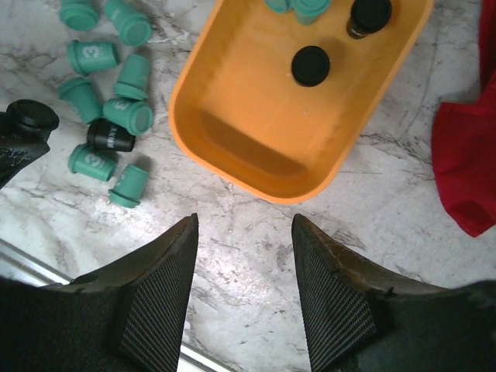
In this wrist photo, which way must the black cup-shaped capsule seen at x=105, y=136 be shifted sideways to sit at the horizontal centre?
Right.

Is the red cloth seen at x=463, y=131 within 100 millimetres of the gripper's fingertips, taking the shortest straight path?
No.

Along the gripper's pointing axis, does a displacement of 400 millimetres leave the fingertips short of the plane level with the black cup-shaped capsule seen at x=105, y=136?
No.

